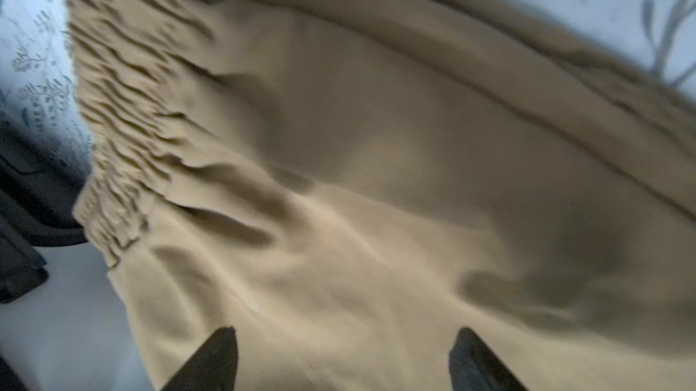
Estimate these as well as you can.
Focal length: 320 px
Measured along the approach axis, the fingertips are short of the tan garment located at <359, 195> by 0.021 metres.
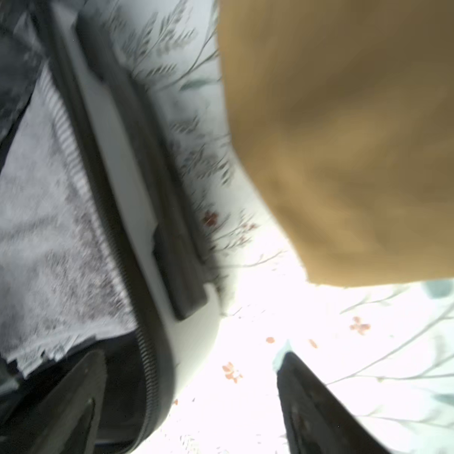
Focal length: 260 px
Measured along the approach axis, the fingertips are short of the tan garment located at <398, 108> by 0.072 metres.
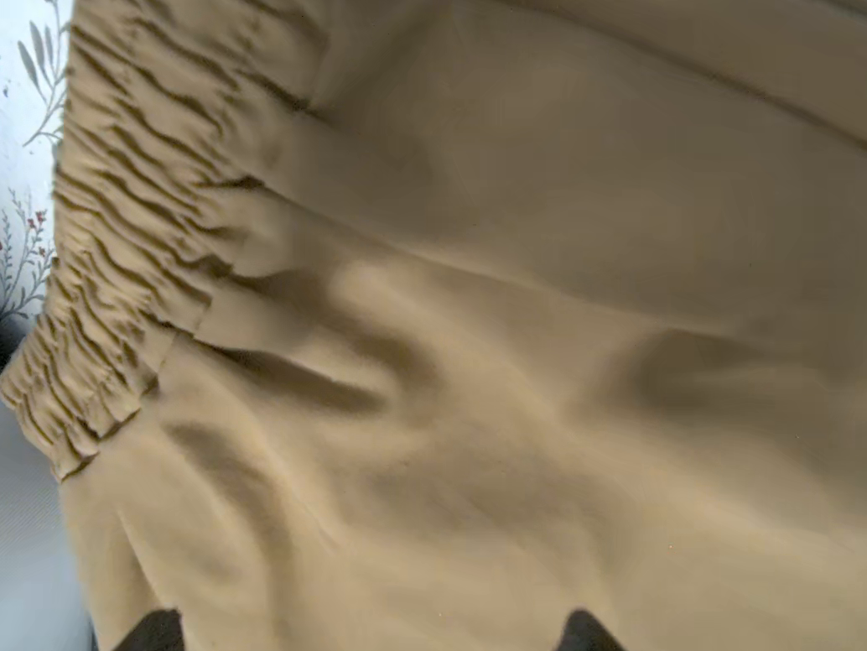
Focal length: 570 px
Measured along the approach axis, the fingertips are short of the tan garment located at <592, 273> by 0.031 metres.
